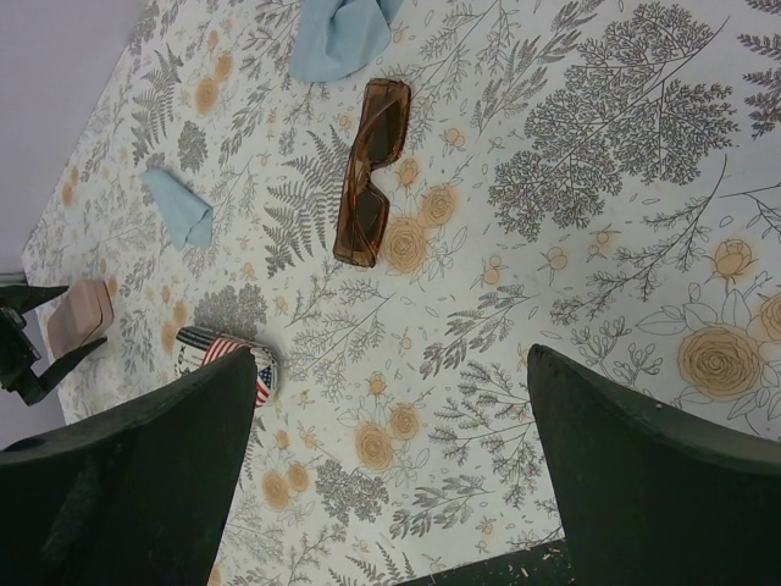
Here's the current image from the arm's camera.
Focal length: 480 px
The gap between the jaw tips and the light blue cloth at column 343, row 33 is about 33.9 cm.
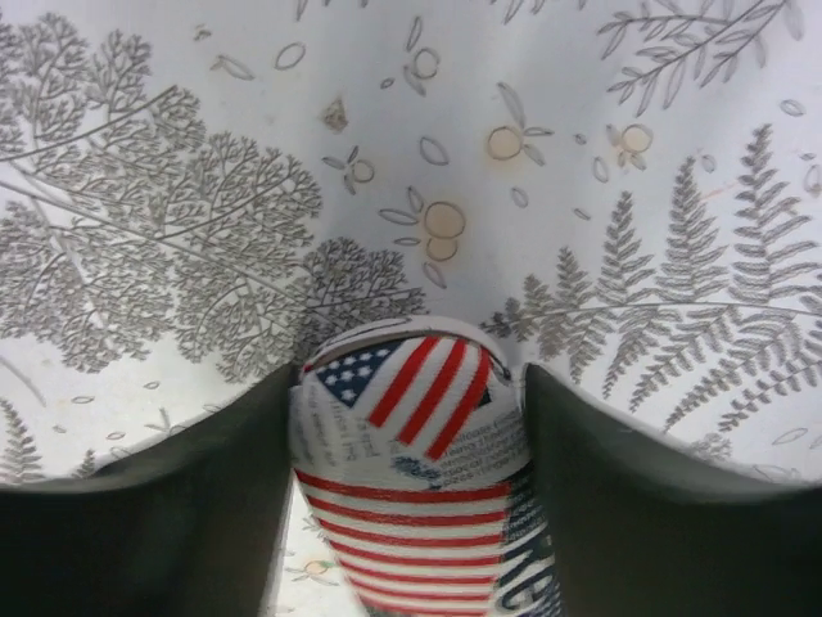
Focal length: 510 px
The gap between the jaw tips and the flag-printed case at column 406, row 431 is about 3.0 cm.
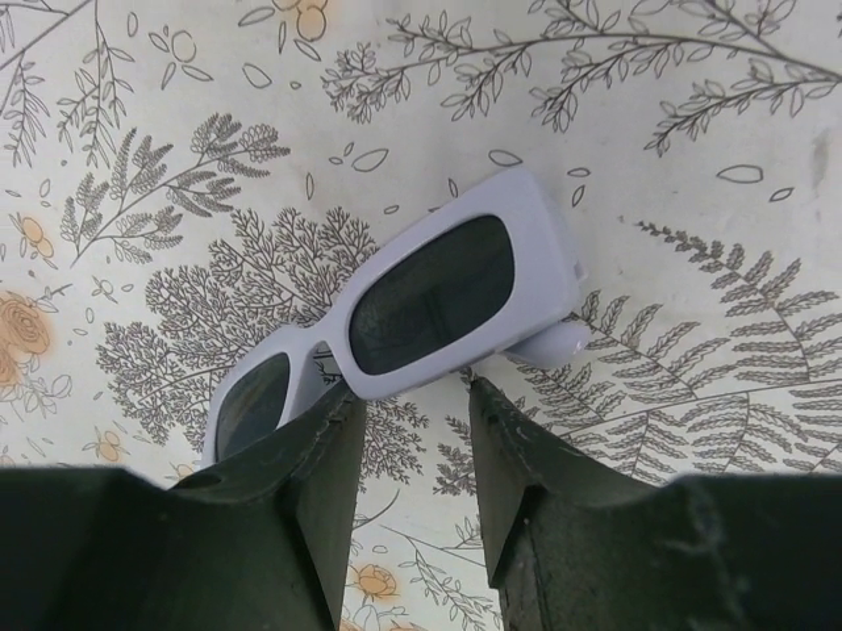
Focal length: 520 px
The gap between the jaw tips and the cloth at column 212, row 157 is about 9.2 cm.
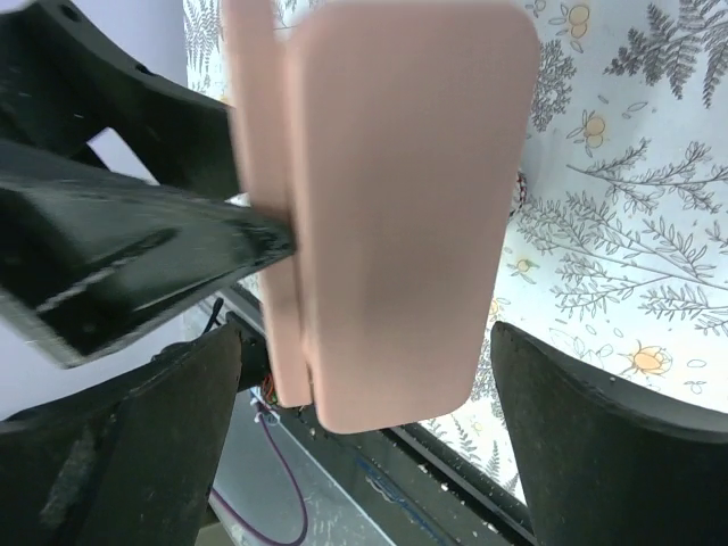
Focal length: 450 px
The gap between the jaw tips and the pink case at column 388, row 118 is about 7.0 cm.
